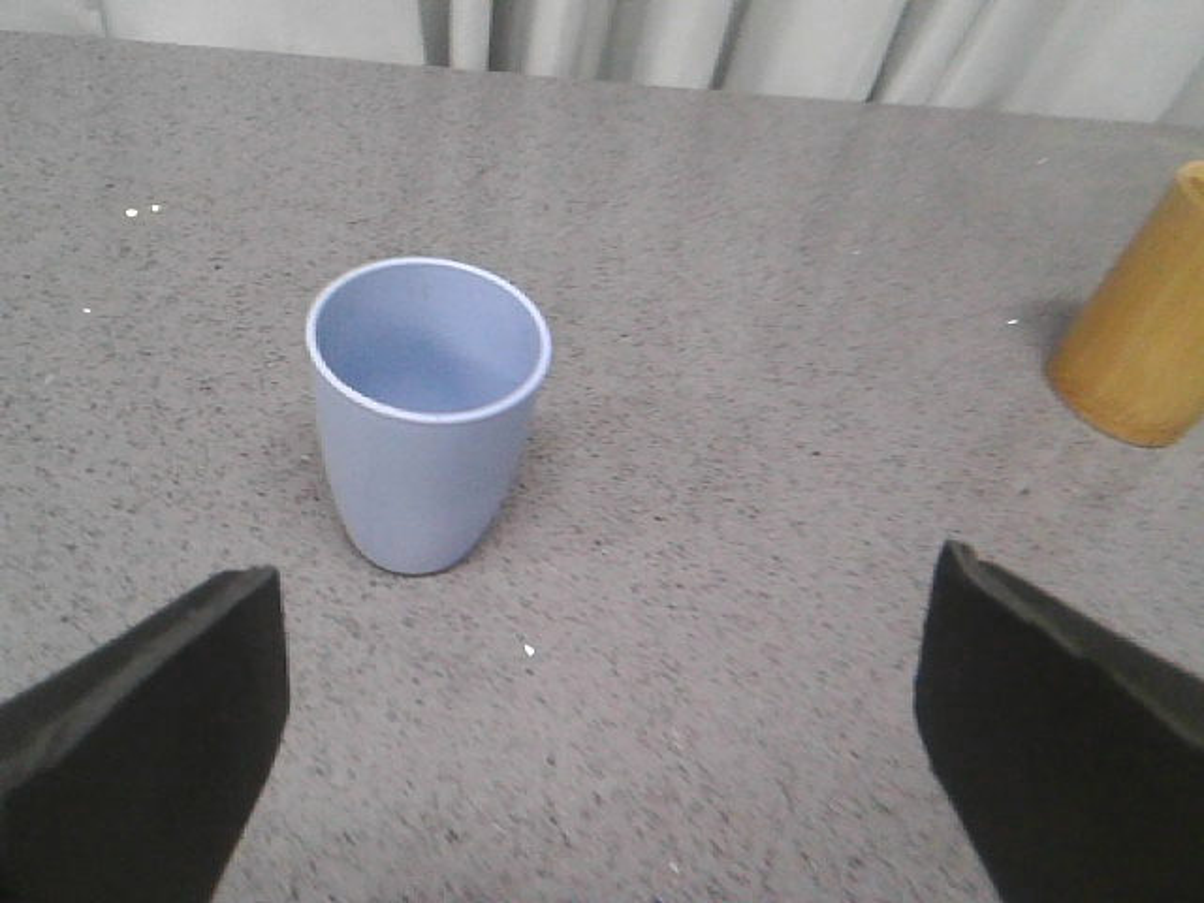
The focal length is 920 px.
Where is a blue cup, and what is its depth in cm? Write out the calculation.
Pixel: (427, 348)
Edge pixels: (428, 258), (428, 572)
Apparent span = 572 - 258 = 314 px
True span ≈ 11.8 cm
Distance from the camera = focal length · true span / apparent span = 920 · 11.8 / 314 = 34.6 cm
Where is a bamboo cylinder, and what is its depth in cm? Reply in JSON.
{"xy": [1125, 367], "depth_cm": 47.9}
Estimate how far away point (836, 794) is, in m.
0.330
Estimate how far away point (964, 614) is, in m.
0.094
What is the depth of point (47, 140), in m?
0.493
